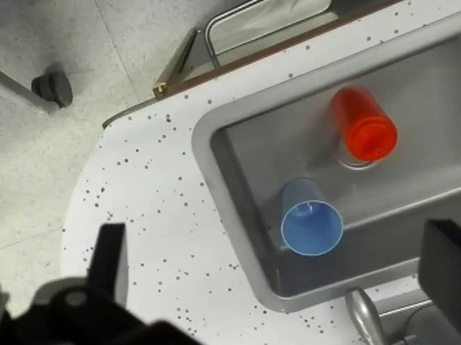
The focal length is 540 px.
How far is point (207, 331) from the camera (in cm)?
47.9
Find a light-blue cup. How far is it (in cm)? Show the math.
Position in the image: (310, 227)
Edges: (282, 216), (341, 216)
Apparent size = 341 - 282 = 59 px
True size ≈ 5.0 cm
Depth = focal length × true size / apparent size = 540 × 5.0 / 59 = 45.8 cm
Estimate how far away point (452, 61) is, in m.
0.441
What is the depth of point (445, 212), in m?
0.460
